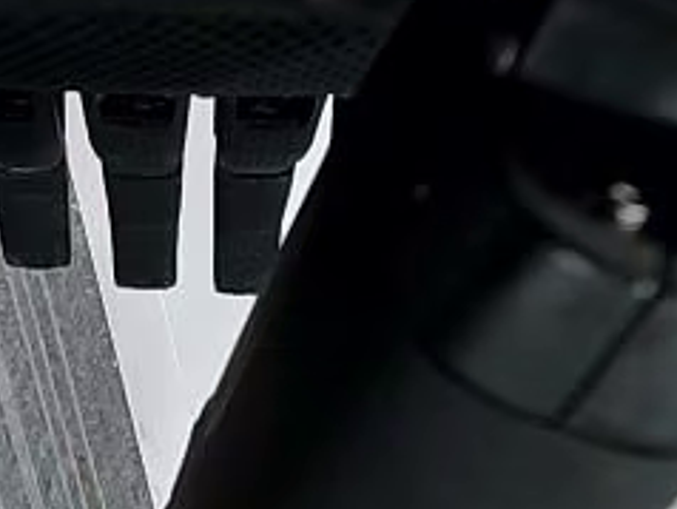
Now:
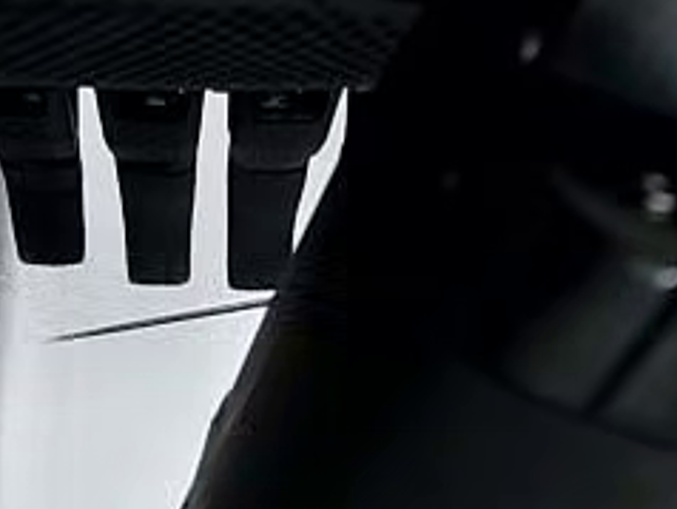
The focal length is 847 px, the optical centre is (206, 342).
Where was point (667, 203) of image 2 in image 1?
on the gripper
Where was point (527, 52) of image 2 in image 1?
on the gripper
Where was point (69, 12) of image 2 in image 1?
on the gripper
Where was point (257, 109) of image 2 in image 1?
on the gripper
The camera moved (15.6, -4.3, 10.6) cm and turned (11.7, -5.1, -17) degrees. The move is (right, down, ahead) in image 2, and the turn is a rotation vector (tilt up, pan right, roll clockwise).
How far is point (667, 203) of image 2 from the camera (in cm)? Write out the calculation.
Match in image 1: it moves with the camera, so can't triangulate
Depth by eye: about 4.0 cm
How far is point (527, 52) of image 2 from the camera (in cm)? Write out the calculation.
Match in image 1: it moves with the camera, so can't triangulate
Depth by eye: about 4.3 cm
